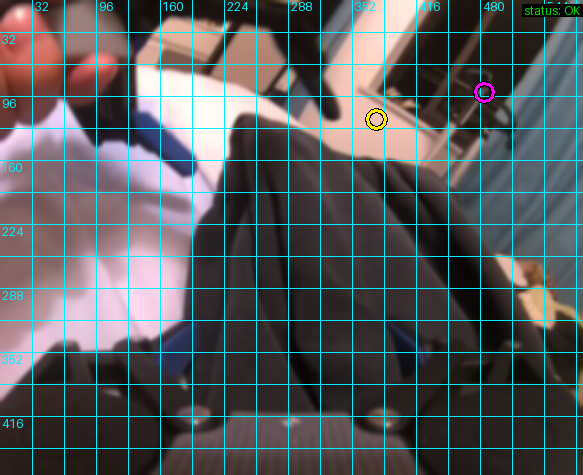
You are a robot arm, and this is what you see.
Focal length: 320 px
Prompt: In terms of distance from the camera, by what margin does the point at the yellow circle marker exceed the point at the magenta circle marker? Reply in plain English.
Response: Just about 66.5 centimeters.

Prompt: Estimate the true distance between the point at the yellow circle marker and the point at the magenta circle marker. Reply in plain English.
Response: Best guess: 71.6 centimeters.

